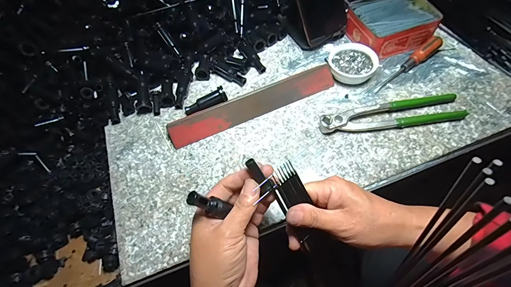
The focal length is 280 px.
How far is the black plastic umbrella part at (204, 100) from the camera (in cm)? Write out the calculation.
Edge pixels: (185, 112), (225, 92)
Physical size across the line of sight ≈ 6.8 cm
Apparent size = √((225 − 185)² + (112 − 92)²) = 45 px
Depth = focal length × physical size / apparent size = 280 × 6.8 / 45 = 42.3 cm
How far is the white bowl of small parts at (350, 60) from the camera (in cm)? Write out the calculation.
Edge pixels: (326, 61), (379, 61)
Physical size across the line of sight ≈ 8.3 cm
Apparent size = 379 − 326 = 53 px
Depth = focal length × physical size / apparent size = 280 × 8.3 / 53 = 43.8 cm
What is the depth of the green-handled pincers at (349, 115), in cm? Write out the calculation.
Edge pixels: (320, 131), (466, 111)
Physical size across the line of sight ≈ 20.6 cm
Apparent size = √((466 − 320)² + (131 − 111)²) = 147 px
Depth = focal length × physical size / apparent size = 280 × 20.6 / 147 = 39.2 cm
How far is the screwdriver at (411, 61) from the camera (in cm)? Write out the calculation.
Edge pixels: (375, 93), (441, 38)
Physical size across the line of sight ≈ 13.3 cm
Apparent size = √((441 − 375)² + (93 − 38)²) = 86 px
Depth = focal length × physical size / apparent size = 280 × 13.3 / 86 = 43.3 cm
